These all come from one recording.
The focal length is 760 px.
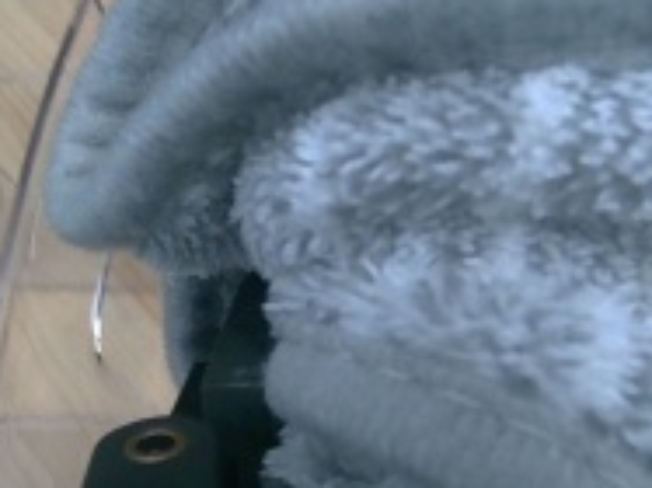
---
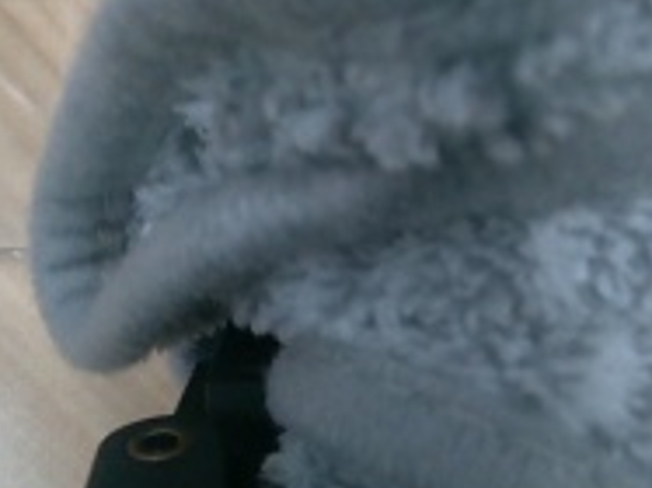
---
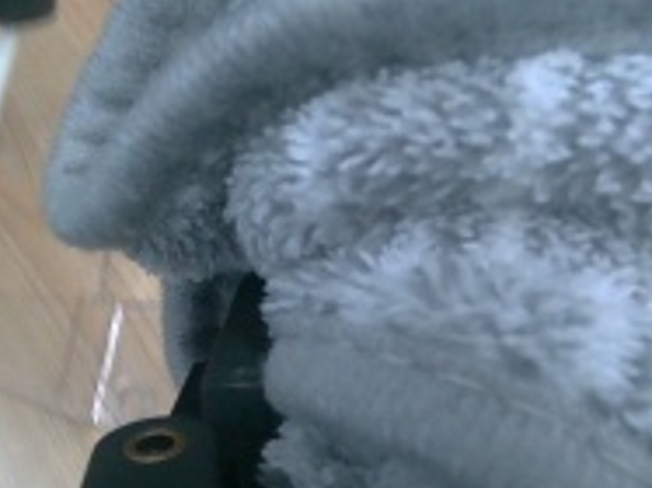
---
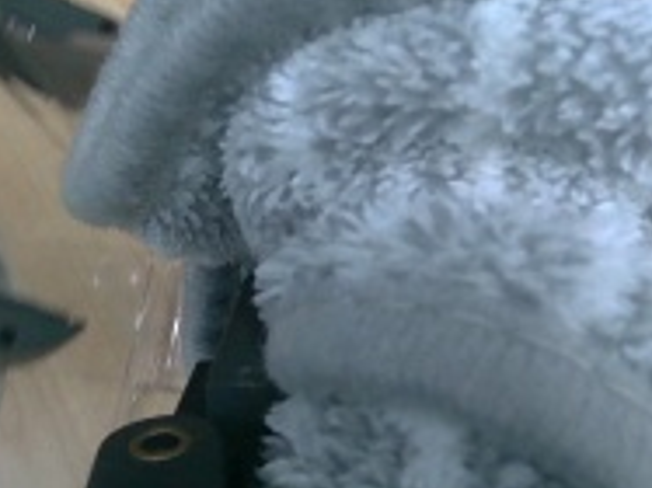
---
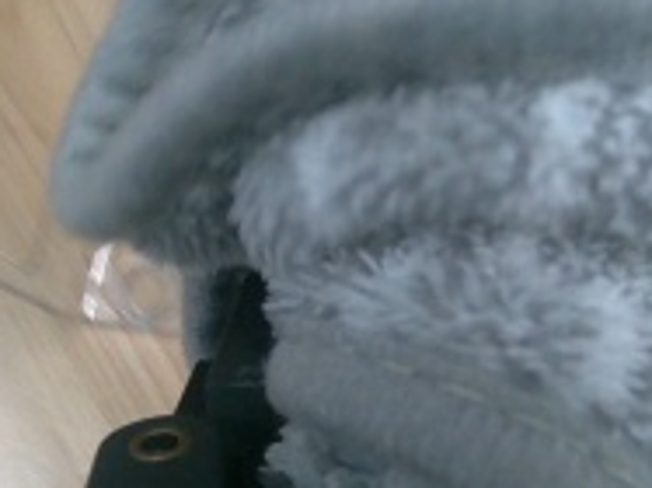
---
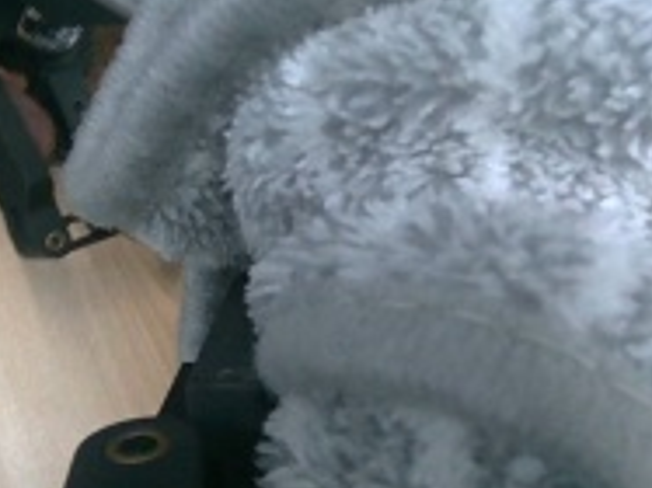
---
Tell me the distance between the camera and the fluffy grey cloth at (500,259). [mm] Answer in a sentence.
In camera coordinates, the fluffy grey cloth at (500,259) has a depth of 63 millimetres.
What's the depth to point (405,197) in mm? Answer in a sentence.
Relative to the camera, point (405,197) sits at a depth of 67 millimetres.
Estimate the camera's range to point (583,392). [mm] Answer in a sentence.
In camera coordinates, point (583,392) has a depth of 59 millimetres.
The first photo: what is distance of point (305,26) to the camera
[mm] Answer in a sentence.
From the lens, point (305,26) is about 69 millimetres away.
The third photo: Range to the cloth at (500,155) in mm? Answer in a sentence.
The distance between the camera and the cloth at (500,155) comes out to 64 millimetres.
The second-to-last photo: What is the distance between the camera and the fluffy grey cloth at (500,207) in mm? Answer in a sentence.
The fluffy grey cloth at (500,207) sits 64 millimetres from the camera.
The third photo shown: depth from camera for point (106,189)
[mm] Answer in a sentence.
The distance from the camera to point (106,189) is 83 millimetres.
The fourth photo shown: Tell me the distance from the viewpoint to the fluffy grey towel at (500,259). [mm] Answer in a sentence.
Looking through the camera, the fluffy grey towel at (500,259) is about 62 millimetres away.
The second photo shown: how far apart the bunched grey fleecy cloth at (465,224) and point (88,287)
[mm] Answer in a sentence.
distance from the bunched grey fleecy cloth at (465,224) to point (88,287) is roughly 44 millimetres
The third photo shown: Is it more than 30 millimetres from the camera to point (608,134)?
Yes
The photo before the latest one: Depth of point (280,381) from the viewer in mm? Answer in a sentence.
Point (280,381) has a depth from the camera of 72 millimetres.
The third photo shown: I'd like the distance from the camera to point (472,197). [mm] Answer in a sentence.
As far as I can tell, point (472,197) is 66 millimetres from the camera.
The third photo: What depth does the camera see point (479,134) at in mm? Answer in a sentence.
Relative to the camera, point (479,134) sits at a depth of 65 millimetres.
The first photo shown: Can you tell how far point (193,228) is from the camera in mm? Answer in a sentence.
In camera coordinates, point (193,228) has a depth of 86 millimetres.
